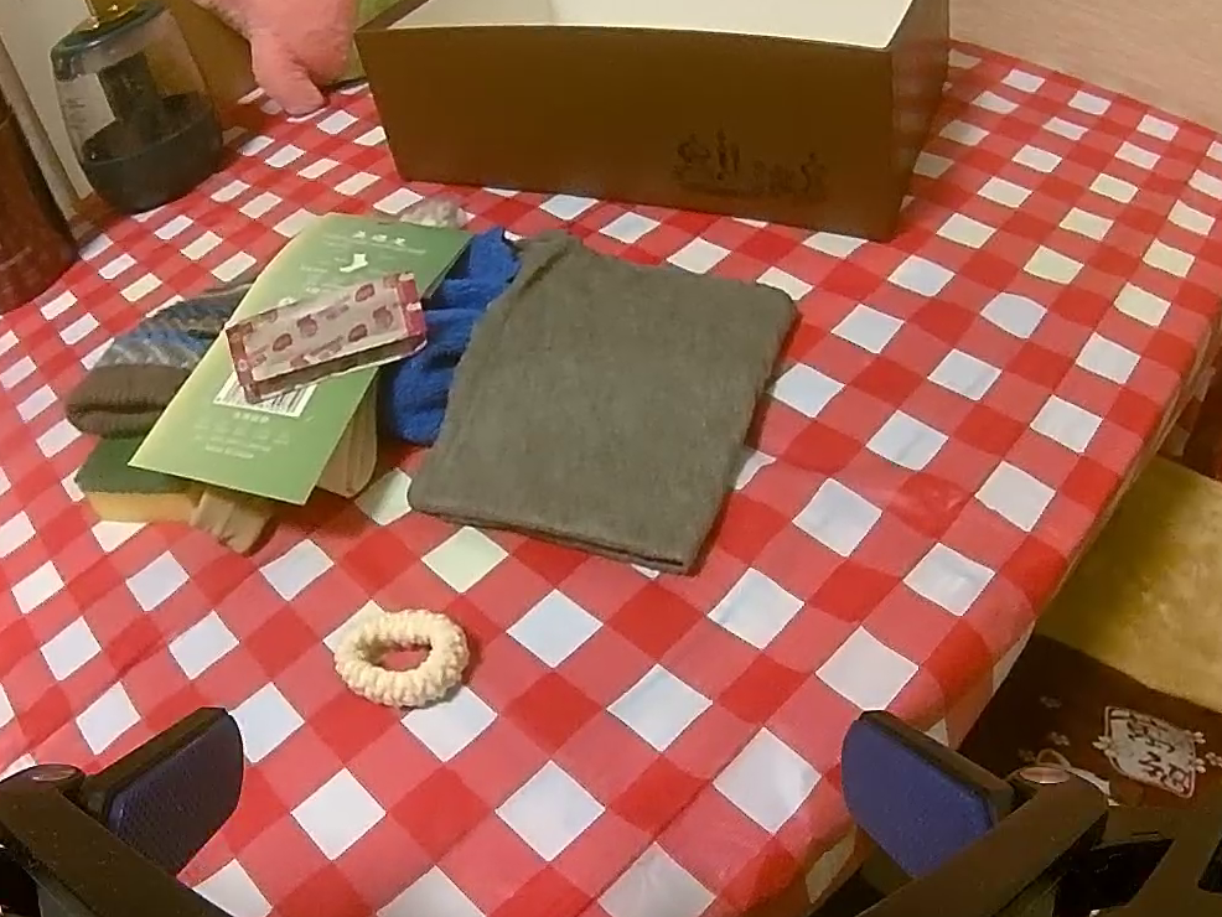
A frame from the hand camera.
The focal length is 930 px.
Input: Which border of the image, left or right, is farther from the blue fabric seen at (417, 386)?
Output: right
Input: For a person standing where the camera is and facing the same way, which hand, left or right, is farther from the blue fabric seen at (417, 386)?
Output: right
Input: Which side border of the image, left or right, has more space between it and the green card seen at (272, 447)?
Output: right
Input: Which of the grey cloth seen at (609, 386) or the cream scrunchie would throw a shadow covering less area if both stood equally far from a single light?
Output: the cream scrunchie
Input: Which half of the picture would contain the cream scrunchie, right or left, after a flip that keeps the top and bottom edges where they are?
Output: right
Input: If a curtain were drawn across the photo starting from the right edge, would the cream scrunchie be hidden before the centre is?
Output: no
